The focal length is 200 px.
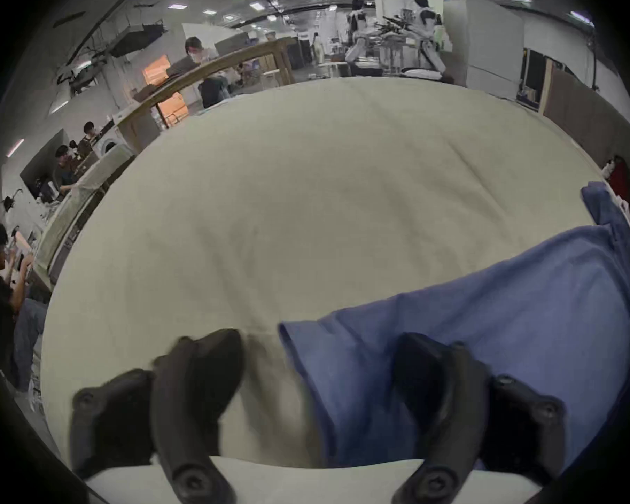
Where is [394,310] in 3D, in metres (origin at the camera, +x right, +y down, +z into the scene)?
(0.044, 0.033, 0.101)

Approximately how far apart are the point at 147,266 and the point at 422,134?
1.227 ft

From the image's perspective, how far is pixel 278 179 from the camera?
193mm

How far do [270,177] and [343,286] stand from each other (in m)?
0.142

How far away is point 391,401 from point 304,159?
0.229 meters

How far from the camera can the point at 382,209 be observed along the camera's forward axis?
15.0 cm

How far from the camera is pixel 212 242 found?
6.23 inches

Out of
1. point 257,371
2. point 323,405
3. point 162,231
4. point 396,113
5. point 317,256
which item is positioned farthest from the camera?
point 396,113

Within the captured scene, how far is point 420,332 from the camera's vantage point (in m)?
0.093

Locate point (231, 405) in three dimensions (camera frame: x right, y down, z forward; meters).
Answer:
(-0.049, 0.090, 0.087)

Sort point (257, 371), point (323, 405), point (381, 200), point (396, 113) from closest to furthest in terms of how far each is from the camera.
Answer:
point (323, 405) < point (257, 371) < point (381, 200) < point (396, 113)

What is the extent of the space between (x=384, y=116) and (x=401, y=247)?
26.4 cm

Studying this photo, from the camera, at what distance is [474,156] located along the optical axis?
179mm

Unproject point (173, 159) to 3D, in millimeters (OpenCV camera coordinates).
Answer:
(-306, -198, 327)

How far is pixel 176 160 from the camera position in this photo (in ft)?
1.041

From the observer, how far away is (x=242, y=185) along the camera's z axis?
0.655ft

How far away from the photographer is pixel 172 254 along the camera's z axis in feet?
0.525

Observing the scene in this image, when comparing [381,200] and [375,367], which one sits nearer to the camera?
[375,367]

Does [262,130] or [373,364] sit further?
[262,130]

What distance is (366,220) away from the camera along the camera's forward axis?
0.478ft

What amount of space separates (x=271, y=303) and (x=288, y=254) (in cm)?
3.7

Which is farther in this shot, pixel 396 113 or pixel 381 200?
pixel 396 113

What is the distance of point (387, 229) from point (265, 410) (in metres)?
0.142
